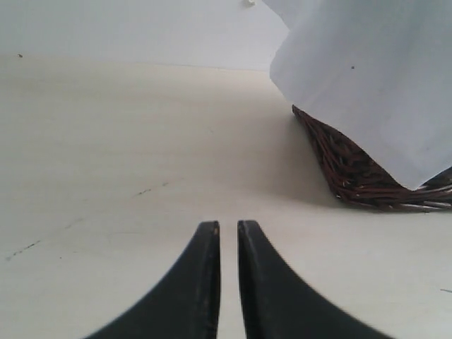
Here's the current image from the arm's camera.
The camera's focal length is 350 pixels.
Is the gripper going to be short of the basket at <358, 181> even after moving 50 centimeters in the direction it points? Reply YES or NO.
NO
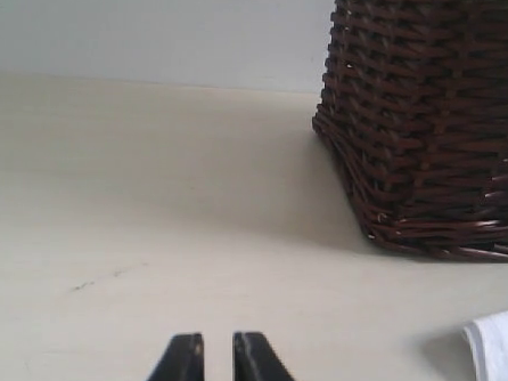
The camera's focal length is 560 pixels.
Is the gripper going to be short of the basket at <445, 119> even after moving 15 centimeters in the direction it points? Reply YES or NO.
YES
